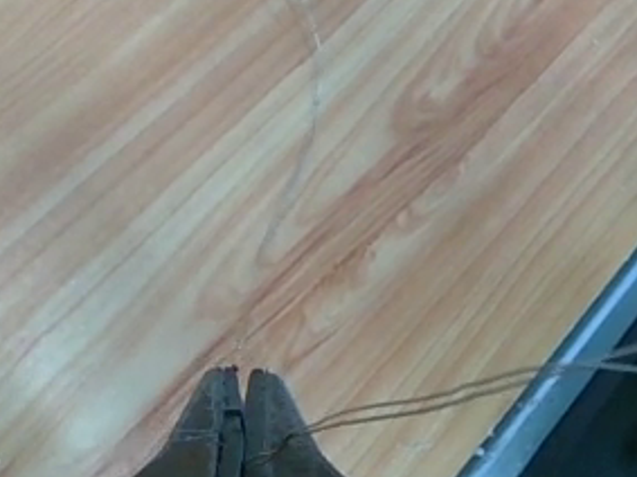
the point at (3, 325) vs the point at (550, 205) nearer: point at (3, 325)
depth of the point at (302, 154) (centimeters): 24
depth to the point at (379, 165) (centimeters): 25
the point at (196, 147) depth (centimeters): 23
the point at (363, 280) or the point at (534, 7) farther away: point at (534, 7)
spatial distance the point at (3, 325) to the point at (534, 7) (centimeters): 18
